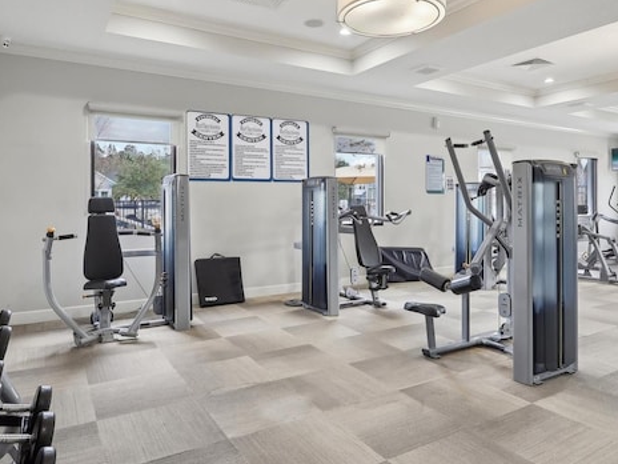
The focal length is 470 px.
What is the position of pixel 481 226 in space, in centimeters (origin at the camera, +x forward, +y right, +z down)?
(754, 281, -10)

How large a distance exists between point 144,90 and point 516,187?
14.0 ft

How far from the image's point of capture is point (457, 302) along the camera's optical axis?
5.98 meters

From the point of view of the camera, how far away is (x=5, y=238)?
490cm

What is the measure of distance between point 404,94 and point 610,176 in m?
7.02

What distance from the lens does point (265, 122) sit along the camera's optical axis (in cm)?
625

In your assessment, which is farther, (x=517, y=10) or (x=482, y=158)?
(x=482, y=158)

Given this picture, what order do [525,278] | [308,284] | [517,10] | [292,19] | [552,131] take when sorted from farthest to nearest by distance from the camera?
[552,131] → [308,284] → [292,19] → [517,10] → [525,278]

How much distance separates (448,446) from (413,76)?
4682 mm

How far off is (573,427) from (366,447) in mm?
1209

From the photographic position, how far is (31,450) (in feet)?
5.06

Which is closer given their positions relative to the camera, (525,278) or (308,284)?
(525,278)

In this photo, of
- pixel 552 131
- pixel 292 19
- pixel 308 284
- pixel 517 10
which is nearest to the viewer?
pixel 517 10

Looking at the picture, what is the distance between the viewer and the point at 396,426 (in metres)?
2.70

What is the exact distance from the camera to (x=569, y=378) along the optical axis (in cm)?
339

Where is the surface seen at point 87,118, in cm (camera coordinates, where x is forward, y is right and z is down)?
(522, -245, -126)

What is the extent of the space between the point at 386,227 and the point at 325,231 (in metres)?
2.34

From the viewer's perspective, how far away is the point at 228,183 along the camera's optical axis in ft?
19.8

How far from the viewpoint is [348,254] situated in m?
7.06

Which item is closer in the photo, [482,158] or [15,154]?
[15,154]

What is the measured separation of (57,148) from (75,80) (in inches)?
30.3

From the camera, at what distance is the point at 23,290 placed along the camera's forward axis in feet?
16.4

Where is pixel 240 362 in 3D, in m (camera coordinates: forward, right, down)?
(3.79, -0.54, 1.03)
